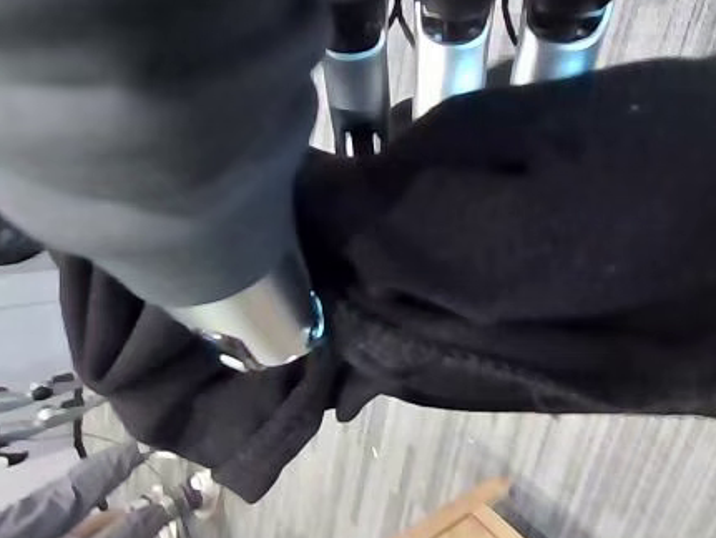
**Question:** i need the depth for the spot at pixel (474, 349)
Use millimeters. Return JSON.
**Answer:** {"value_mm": 99}

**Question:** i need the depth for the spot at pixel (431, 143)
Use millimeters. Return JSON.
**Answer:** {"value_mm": 97}

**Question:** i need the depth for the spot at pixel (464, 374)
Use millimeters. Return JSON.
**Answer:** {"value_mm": 105}

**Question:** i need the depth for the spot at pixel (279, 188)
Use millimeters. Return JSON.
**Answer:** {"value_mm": 75}

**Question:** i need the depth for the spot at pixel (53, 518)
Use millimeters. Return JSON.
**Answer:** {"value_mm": 1266}

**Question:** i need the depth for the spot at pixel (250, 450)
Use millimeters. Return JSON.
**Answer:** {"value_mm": 127}

